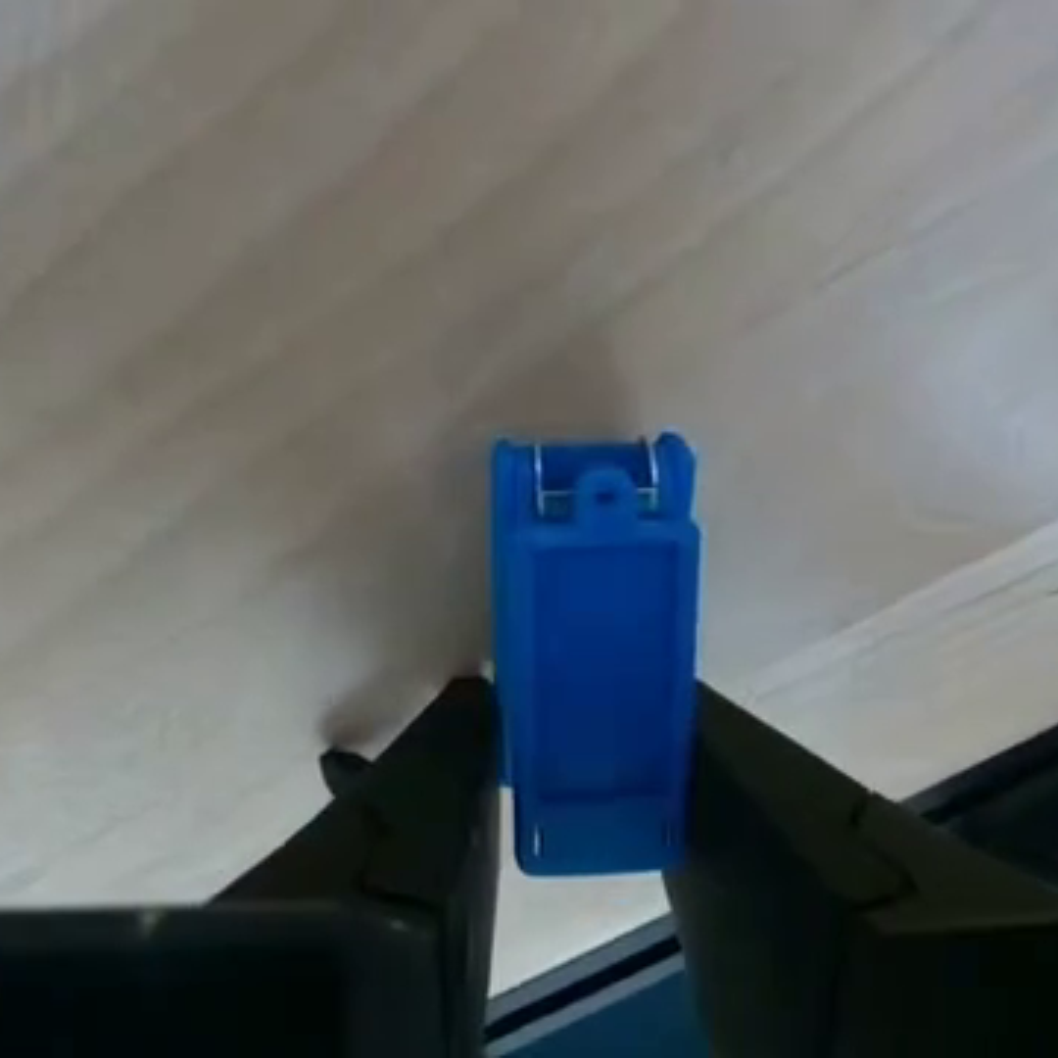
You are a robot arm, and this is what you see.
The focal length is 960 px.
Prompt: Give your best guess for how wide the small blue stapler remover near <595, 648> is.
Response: about 0.017 m

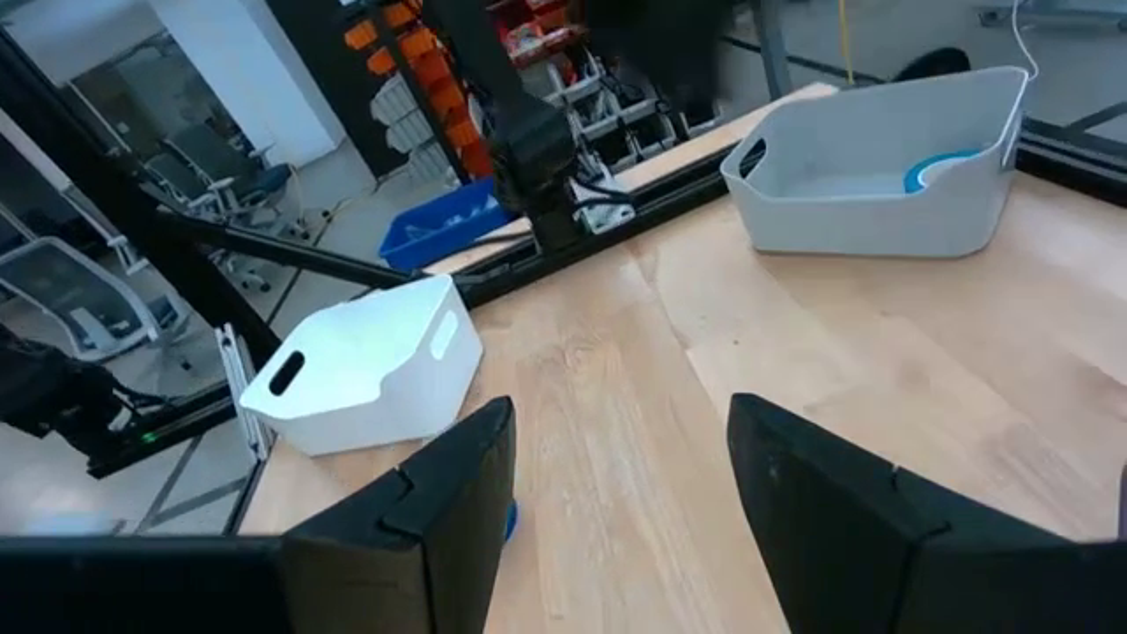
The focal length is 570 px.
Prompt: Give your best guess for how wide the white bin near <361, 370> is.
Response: about 0.218 m

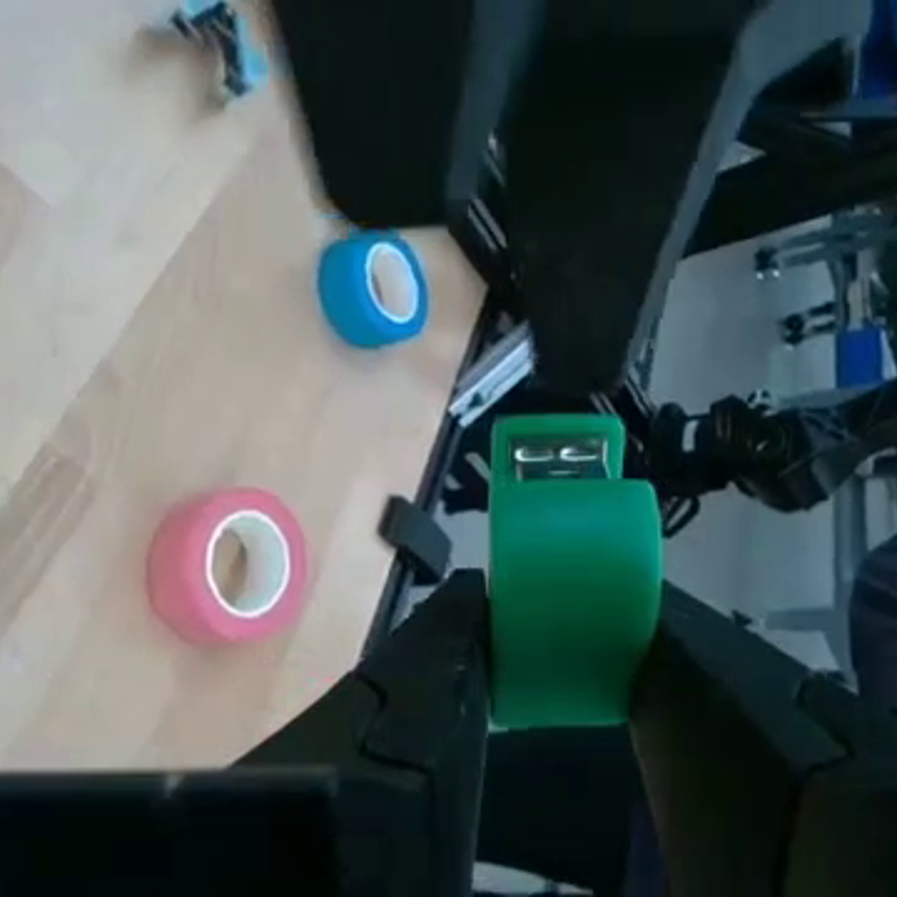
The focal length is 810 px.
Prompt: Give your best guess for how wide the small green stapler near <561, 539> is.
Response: about 0.019 m

